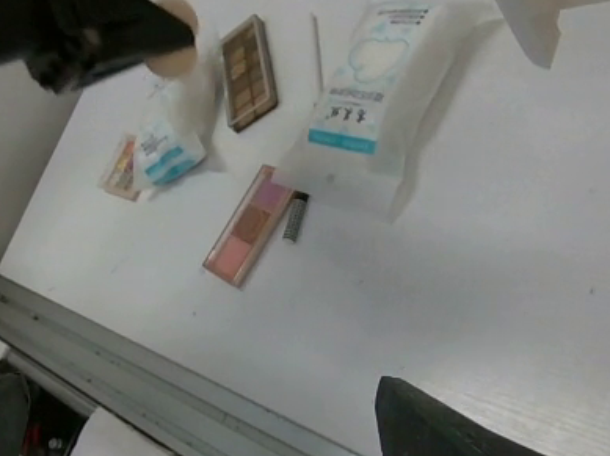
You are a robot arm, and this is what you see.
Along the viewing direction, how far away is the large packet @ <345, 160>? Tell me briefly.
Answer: 44.9 cm, roughly.
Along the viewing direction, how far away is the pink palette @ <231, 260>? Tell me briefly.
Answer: 52.5 cm, roughly.
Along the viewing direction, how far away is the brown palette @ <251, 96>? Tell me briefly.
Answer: 58.5 cm, roughly.
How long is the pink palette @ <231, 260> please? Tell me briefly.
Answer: Estimated 9.0 cm.
